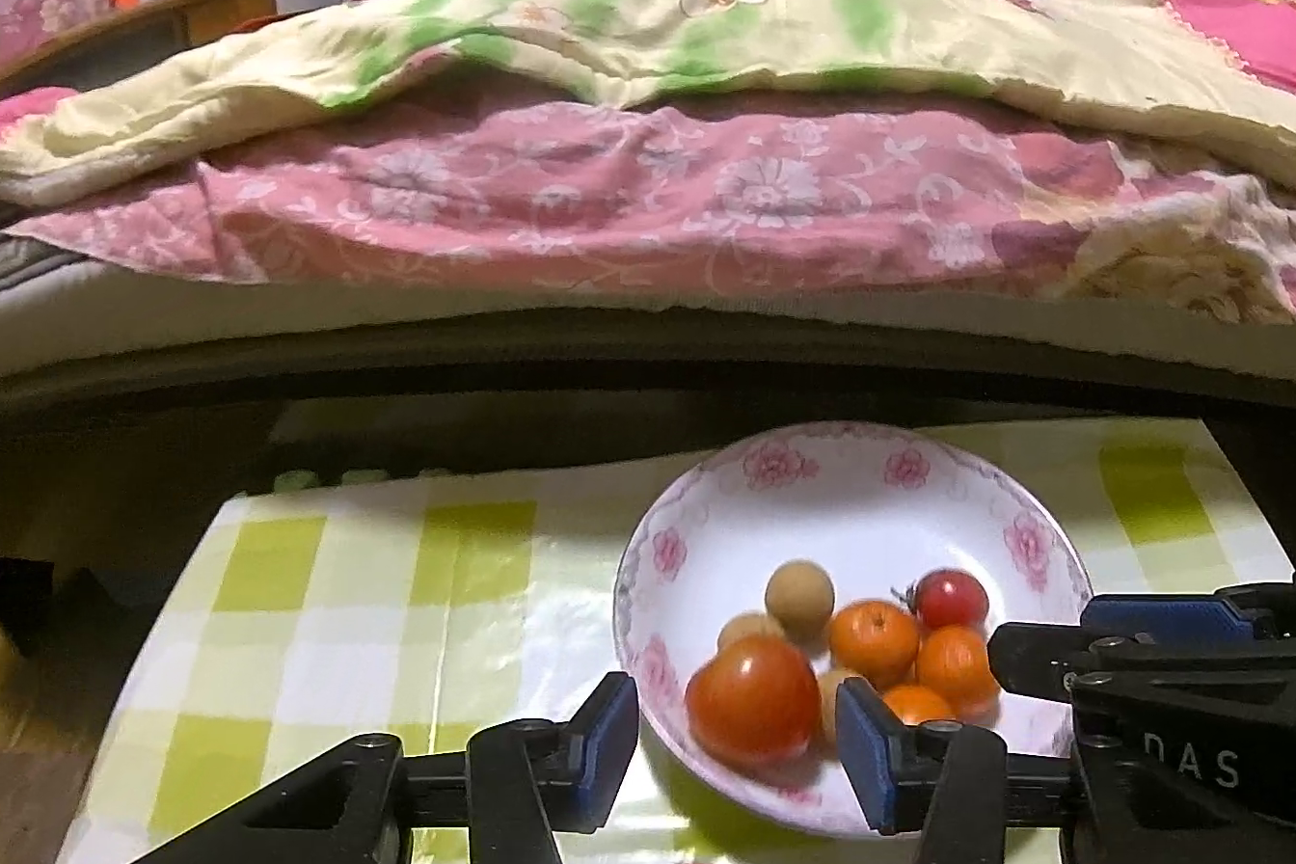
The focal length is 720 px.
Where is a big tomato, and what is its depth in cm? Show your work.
Location: (751, 696)
Endpoints: (742, 638), (765, 769)
Size in pixels = √((765 − 742)² + (769 − 638)²) = 133 px
Physical size ≈ 4.2 cm
Depth = focal length × physical size ÷ size in pixels = 720 × 4.2 ÷ 133 = 22.7 cm
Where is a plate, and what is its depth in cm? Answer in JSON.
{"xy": [1033, 503], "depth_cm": 28.3}
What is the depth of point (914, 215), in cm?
26.4
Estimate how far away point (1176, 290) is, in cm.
27.3
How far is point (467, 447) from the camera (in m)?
0.357
